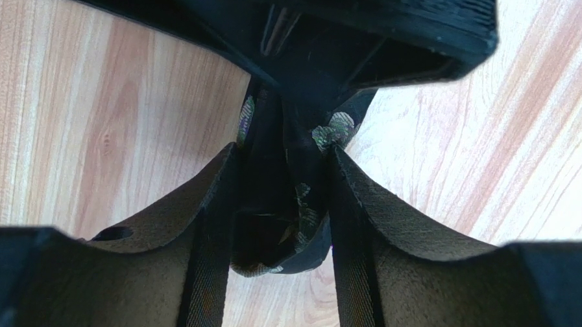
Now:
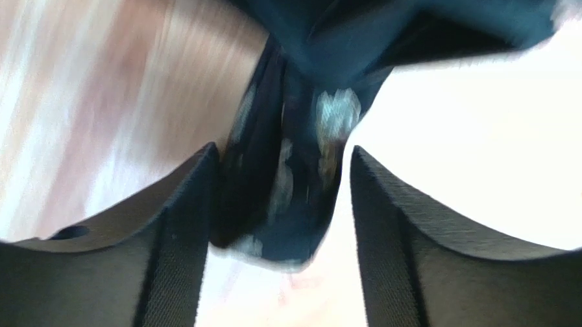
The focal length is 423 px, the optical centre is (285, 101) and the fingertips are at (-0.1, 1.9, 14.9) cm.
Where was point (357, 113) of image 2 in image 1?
[352, 127]
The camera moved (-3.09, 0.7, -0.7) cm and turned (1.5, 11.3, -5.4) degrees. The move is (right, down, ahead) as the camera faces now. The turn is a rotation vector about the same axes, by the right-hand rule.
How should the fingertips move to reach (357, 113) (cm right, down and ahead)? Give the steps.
Match in image 1: (352, 127)
Lens distortion: small
With the camera's turn undone = (352, 127) rotated by (-1.5, -11.3, 5.4) degrees = (265, 140)
Parallax in x = 265 - 357 = -92 px
Pixels from centre = 265 - 285 = -20 px
Depth = (focal length × move right - pixels from centre × move ahead) / parallax = (423 × (-3.09) - (-20) × (-0.7)) / (-92) = (-1307.07 - 14) / (-92) = -1321.07 / (-92) = 14.4 cm
Right of the camera = (x - centre x) × depth / focal length = (357 - 285) × 14.4 / 423 = 2.5 cm
Down from the camera = (y - centre y) × depth / focal length = (113 - 101) × 14.4 / 423 = 0.4 cm
Offset = (right, down, depth) - fingertips = (2.5, 0.4, 14.4) - (-0.1, 1.9, 14.9) = (2.6, -1.5, -0.5) cm
Between the fingers? maybe
